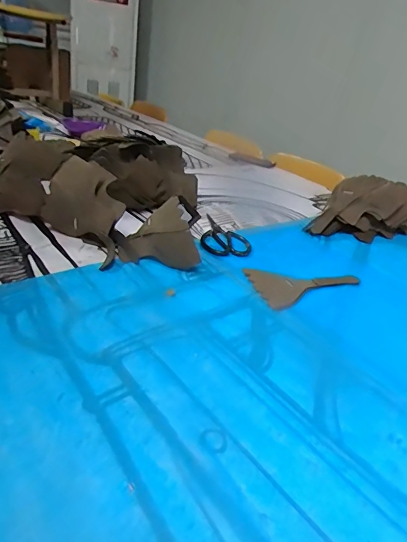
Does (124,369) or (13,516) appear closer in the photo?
(13,516)

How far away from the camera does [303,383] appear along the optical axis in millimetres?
515

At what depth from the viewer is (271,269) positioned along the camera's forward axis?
74.7 centimetres

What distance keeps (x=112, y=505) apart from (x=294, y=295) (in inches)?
16.95

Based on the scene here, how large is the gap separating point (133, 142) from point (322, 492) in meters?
0.741

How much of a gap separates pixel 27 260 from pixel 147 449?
1.325 ft

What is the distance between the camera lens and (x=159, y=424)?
43.2 centimetres

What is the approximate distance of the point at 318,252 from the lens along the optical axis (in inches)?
33.37

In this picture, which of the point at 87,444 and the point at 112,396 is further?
the point at 112,396

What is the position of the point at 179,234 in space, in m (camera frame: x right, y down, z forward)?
(-0.039, -0.059, 0.681)

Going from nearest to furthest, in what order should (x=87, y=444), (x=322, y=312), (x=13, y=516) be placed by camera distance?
(x=13, y=516) → (x=87, y=444) → (x=322, y=312)

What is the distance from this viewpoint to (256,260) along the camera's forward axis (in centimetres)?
77.3

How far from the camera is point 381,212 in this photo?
3.167 ft

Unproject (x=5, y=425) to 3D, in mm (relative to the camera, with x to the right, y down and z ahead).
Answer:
(-192, 149, 405)

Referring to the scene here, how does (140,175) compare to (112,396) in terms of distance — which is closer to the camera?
(112,396)

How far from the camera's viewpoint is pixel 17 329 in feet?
1.722

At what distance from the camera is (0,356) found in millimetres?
485

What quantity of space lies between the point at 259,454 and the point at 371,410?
15.1 centimetres

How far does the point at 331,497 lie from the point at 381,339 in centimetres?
28.2

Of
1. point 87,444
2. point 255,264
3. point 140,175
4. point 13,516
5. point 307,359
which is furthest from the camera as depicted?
point 140,175

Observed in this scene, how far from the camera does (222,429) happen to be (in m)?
0.434

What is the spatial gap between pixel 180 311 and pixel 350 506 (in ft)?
1.062

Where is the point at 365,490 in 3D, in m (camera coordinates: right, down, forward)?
(0.154, 0.208, 0.396)
